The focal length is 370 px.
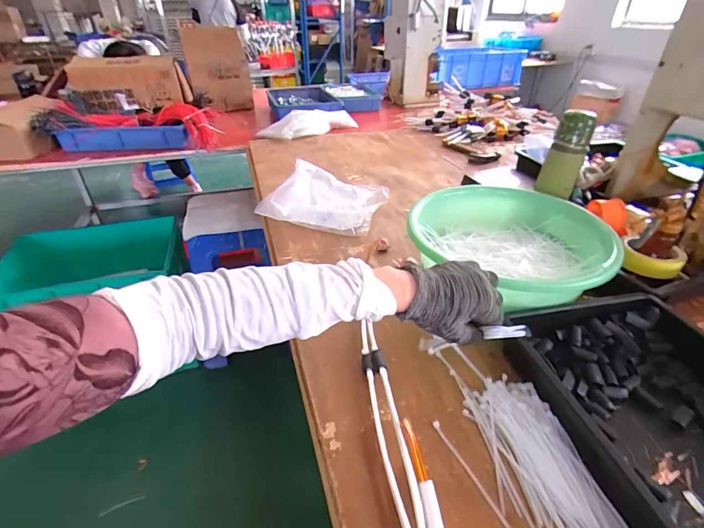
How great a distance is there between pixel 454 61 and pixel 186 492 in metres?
2.380

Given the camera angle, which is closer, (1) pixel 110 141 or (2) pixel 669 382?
(2) pixel 669 382

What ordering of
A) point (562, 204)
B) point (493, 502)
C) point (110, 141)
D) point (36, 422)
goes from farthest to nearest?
point (110, 141) > point (562, 204) > point (493, 502) > point (36, 422)

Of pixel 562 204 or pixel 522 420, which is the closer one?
pixel 522 420

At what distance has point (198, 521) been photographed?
101.5 centimetres

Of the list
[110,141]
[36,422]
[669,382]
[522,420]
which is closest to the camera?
[36,422]

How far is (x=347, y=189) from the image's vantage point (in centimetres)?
87.2

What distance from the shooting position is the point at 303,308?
34.2 centimetres

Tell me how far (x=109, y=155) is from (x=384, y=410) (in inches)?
49.87

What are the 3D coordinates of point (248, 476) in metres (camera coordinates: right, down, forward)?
(-0.319, 0.651, 1.133)

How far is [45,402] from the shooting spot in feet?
0.690

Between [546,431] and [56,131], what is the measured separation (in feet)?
4.963

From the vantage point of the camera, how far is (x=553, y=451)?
1.284 feet

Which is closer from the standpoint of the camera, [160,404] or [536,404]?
[536,404]

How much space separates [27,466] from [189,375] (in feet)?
1.526

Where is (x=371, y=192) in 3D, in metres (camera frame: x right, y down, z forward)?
(0.047, -0.175, 0.897)

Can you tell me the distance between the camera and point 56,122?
46.75 inches

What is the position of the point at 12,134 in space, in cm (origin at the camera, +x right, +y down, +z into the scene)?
(-103.5, -39.5, 112.4)

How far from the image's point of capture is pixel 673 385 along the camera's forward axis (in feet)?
1.528

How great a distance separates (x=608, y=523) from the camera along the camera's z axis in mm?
342

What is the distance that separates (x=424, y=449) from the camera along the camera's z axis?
16.36 inches

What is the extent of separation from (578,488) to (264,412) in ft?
3.600

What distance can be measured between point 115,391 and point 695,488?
544mm
